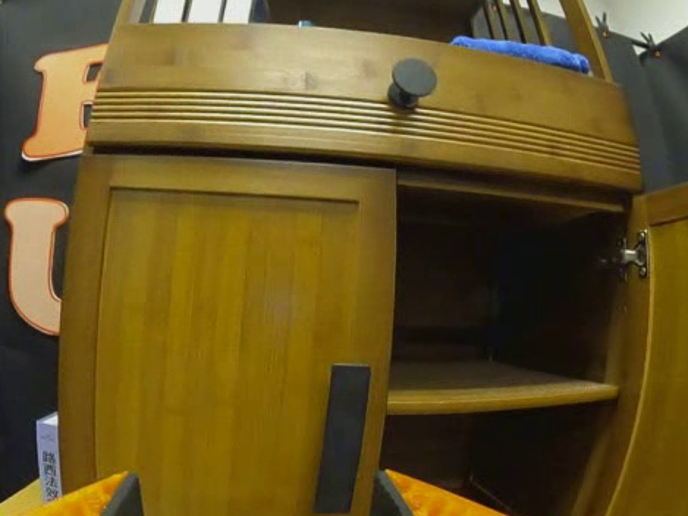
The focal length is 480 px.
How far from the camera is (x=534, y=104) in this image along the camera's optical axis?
16.51 inches

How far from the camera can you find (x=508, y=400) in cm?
40.2

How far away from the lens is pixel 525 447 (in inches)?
23.27

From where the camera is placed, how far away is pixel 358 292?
0.38m

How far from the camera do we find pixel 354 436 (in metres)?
0.34

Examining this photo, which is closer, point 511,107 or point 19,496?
point 511,107

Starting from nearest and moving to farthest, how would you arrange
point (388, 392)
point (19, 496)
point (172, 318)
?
point (172, 318), point (388, 392), point (19, 496)

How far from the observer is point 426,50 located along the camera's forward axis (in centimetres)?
41.2

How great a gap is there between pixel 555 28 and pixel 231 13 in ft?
3.17

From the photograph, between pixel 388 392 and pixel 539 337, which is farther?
pixel 539 337

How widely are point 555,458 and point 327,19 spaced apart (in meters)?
0.92

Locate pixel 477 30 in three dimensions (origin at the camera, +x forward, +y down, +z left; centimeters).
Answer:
(84.3, -52.6, -29.8)

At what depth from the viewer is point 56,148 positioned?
812 millimetres

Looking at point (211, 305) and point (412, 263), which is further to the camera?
point (412, 263)

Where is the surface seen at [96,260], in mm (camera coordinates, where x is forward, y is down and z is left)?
(339, 3, 198)

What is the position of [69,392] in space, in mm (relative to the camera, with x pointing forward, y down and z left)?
(321, 128, 219)

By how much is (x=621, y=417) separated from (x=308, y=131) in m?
0.45

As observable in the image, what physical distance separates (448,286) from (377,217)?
1.253 ft

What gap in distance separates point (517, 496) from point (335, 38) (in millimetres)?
707

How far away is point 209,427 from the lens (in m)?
0.34

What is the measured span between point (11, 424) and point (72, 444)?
2.478ft

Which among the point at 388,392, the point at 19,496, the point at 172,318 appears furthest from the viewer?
the point at 19,496

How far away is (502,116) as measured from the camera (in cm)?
41.1
